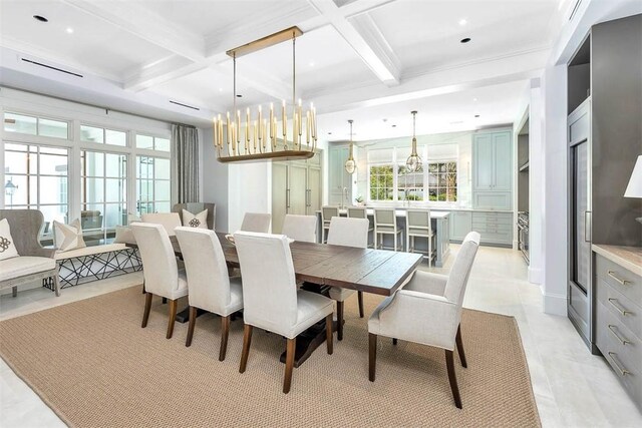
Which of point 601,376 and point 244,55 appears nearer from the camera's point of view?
point 601,376

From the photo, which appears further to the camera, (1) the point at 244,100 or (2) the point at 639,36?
(1) the point at 244,100

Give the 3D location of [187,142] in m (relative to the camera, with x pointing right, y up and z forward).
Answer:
(-2.44, 1.30, 5.64)

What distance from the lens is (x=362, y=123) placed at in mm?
6586

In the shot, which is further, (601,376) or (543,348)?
(543,348)

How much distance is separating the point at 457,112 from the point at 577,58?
9.72ft

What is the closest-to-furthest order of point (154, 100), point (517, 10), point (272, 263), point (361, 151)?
1. point (272, 263)
2. point (517, 10)
3. point (154, 100)
4. point (361, 151)

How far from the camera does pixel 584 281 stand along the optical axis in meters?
2.58

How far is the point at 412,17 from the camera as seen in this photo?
272 centimetres

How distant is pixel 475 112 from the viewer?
567cm

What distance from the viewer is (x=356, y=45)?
289cm

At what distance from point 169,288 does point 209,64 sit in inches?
92.8

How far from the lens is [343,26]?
8.53ft

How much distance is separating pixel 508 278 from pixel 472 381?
2890 mm

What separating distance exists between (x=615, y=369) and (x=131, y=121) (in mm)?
6224

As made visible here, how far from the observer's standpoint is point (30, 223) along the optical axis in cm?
372

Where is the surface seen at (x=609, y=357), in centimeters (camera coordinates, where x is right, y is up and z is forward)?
(188, -93, 201)

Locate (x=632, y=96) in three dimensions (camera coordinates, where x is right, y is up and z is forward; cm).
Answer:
(214, 81, 212)

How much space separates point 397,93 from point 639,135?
2.44 metres

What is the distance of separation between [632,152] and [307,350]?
267 centimetres

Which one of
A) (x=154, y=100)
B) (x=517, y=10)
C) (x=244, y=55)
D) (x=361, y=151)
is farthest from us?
(x=361, y=151)

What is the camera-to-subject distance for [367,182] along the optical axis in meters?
8.60

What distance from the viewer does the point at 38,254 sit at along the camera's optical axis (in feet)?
12.0
